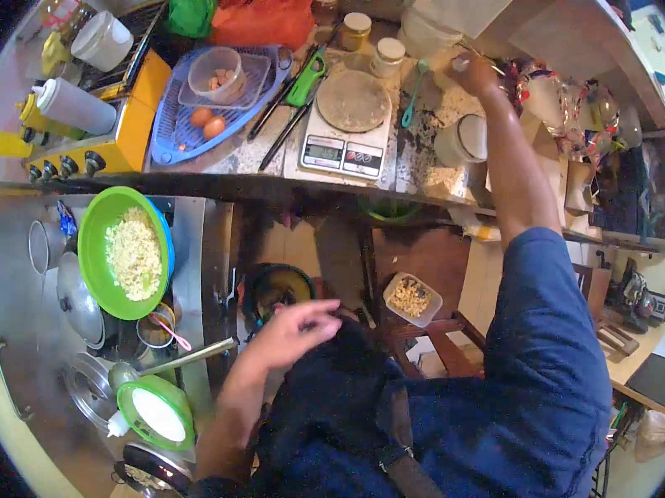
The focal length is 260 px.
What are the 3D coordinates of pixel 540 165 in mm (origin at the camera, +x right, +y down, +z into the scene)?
(552, -225, 492)

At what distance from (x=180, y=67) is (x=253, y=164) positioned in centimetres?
27.3

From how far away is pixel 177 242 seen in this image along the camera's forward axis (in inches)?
18.18

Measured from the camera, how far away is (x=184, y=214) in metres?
0.45

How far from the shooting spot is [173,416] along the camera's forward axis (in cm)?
41.1

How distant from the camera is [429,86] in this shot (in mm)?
454

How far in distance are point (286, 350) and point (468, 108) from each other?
0.61 meters

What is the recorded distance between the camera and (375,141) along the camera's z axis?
1.446 ft

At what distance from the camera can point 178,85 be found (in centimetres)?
36.4

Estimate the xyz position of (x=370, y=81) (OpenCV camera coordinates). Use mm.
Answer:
(70, -325, 420)

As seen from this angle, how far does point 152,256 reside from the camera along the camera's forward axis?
40.3cm

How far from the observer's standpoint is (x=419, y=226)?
0.88 m

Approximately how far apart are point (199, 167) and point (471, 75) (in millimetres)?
539

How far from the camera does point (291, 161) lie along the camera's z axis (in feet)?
1.51

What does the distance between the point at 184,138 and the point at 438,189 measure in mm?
533

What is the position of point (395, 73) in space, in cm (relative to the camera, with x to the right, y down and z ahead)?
(13.0, -37.7, 44.4)
